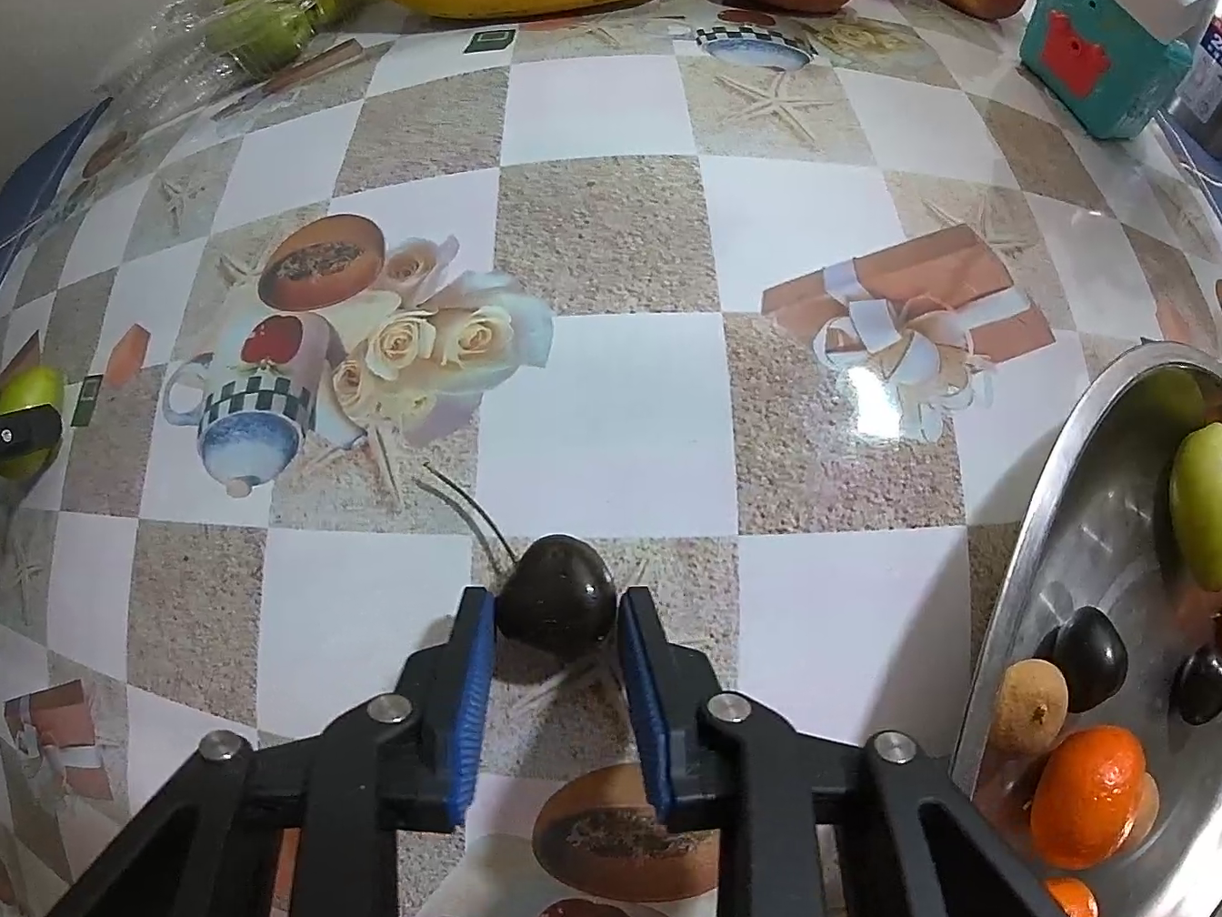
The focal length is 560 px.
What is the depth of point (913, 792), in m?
0.05
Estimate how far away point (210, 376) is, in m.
0.17
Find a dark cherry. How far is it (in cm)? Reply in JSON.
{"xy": [555, 600], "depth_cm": 11.8}
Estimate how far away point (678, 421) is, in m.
0.14
